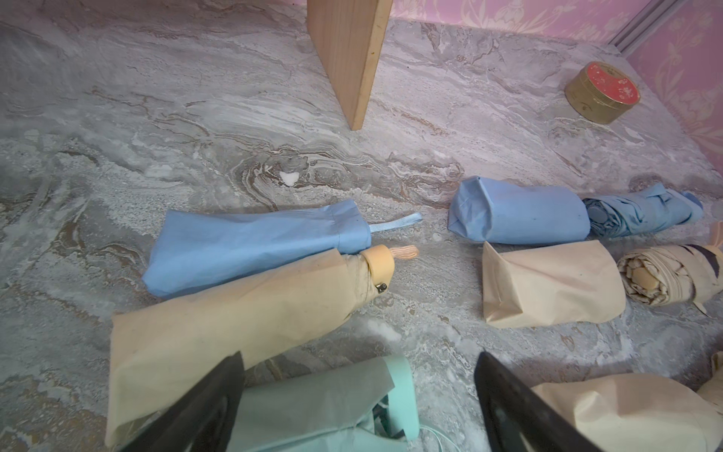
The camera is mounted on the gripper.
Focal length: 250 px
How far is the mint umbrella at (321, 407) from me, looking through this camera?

0.160 m.

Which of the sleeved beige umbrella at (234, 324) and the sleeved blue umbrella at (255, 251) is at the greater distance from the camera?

The sleeved blue umbrella.

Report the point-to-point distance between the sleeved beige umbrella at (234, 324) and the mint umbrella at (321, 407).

0.074 m.

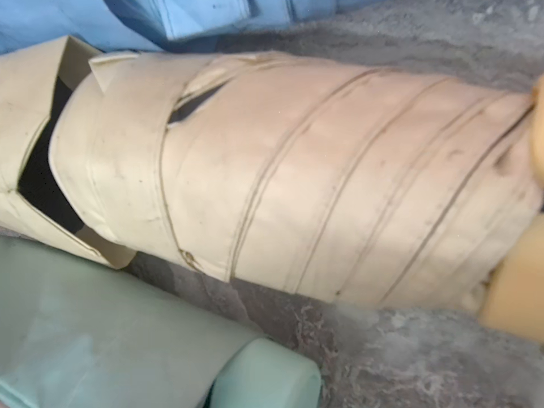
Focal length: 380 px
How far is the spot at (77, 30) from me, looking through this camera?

0.135 m.

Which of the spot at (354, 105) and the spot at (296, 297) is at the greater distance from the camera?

The spot at (296, 297).

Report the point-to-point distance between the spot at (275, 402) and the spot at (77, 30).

0.128 m.

